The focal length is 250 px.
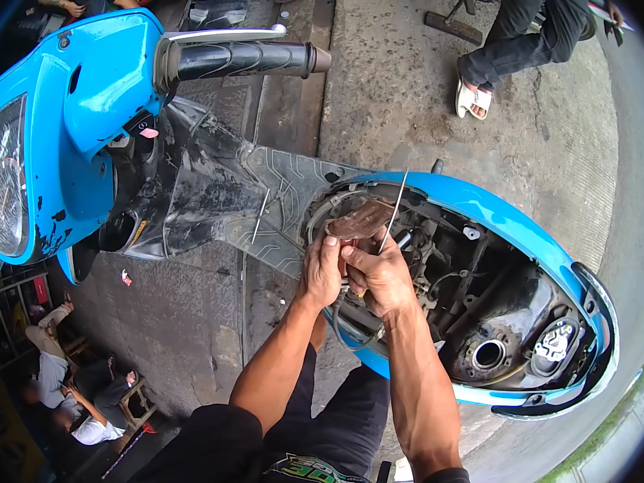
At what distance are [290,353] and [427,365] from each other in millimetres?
196

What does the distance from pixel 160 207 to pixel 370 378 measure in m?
0.685

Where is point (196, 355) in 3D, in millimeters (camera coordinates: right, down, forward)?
(-746, 683, 1236)

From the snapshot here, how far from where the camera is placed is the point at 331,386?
1.184 meters

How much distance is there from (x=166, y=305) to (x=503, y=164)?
1.906 m

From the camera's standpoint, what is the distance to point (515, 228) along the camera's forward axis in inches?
13.32

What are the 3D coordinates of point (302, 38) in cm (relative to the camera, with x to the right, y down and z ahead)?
(-8.4, -93.9, 86.0)

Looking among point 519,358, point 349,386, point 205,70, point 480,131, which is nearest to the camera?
point 205,70

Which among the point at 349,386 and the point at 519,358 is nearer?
the point at 519,358

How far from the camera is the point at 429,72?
843mm

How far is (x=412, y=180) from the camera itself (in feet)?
1.444

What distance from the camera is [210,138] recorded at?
0.577m

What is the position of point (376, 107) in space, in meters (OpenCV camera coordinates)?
(0.232, -0.564, 0.923)

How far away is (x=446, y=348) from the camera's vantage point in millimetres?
404

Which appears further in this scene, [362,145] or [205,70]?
[362,145]

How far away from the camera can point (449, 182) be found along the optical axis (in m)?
0.414

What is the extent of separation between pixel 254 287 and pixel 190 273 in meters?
0.354

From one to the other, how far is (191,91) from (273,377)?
4.196ft

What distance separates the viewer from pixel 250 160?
2.561 ft

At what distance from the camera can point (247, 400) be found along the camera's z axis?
30.7 cm

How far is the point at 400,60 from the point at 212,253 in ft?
4.093

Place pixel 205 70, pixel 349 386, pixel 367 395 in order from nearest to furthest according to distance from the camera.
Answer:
1. pixel 205 70
2. pixel 367 395
3. pixel 349 386

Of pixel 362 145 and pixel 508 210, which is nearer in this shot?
pixel 508 210
